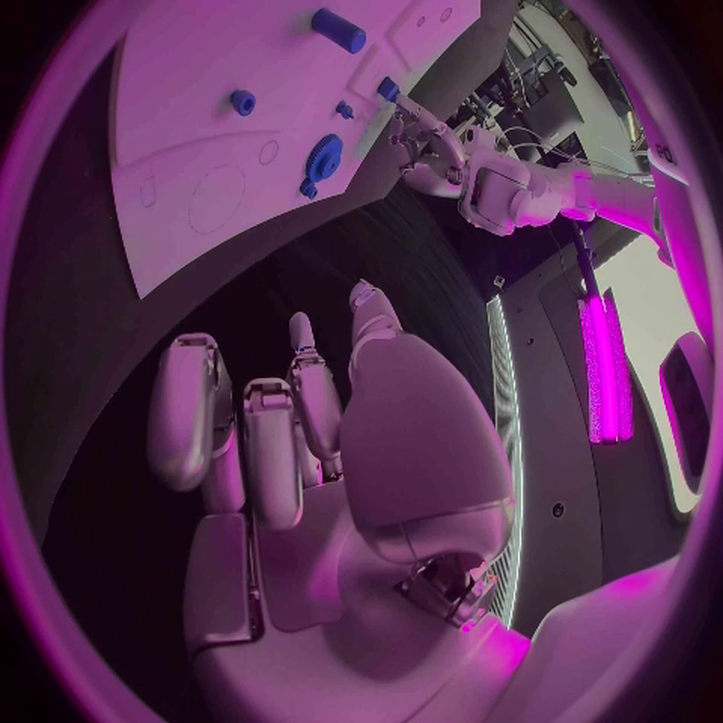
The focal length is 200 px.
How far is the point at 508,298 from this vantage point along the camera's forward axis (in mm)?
2435

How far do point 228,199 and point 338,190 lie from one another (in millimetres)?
271

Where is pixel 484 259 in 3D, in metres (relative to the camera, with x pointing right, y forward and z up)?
(1.875, 2.482, 1.185)

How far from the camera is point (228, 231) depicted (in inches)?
7.34

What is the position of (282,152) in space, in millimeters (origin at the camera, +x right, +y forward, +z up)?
(-77, 165, 177)

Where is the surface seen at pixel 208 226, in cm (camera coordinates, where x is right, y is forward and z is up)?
(-14.5, 15.4, 10.7)

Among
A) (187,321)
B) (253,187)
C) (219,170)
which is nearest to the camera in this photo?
(219,170)

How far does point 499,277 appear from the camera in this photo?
8.282ft

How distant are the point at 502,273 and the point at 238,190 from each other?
3.407 m

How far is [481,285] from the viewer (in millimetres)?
2635

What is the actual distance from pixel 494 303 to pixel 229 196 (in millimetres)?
3339

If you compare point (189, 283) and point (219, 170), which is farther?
point (189, 283)

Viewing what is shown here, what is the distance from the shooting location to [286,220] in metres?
0.311

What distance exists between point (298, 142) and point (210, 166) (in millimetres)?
107

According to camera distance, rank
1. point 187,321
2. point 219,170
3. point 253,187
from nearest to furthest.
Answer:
point 219,170, point 253,187, point 187,321

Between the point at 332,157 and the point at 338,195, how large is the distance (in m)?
0.207

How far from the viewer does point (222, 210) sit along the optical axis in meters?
0.155

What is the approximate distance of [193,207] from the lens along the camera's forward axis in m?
0.121

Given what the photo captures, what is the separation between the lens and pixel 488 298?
2.682 m

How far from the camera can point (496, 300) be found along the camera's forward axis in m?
2.594

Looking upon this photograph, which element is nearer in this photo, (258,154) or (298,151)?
(258,154)

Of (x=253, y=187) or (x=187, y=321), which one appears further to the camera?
(x=187, y=321)

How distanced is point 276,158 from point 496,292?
11.114ft
